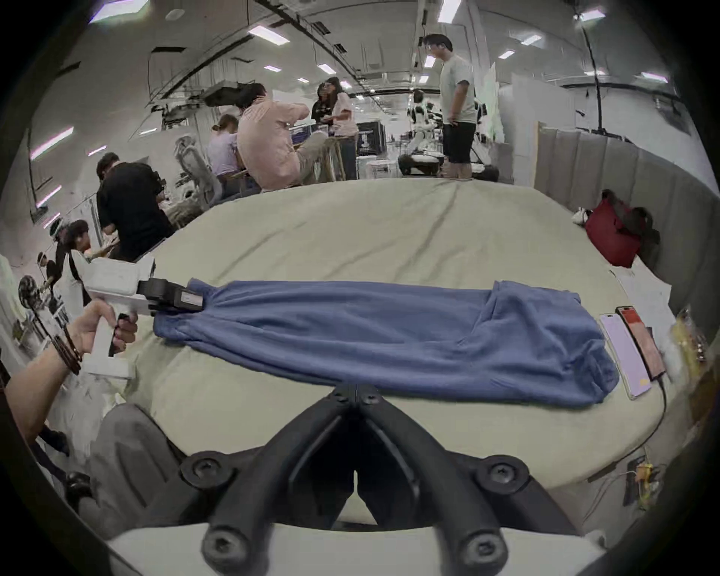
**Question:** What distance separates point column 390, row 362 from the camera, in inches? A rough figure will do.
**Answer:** About 8 in

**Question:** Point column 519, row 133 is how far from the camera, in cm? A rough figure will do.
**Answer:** About 179 cm

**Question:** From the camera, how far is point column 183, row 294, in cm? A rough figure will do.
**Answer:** About 27 cm

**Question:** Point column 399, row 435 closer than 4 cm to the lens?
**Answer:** Nope

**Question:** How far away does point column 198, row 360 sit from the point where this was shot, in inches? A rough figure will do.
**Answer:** About 9 in

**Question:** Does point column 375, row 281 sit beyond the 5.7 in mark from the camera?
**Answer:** Yep

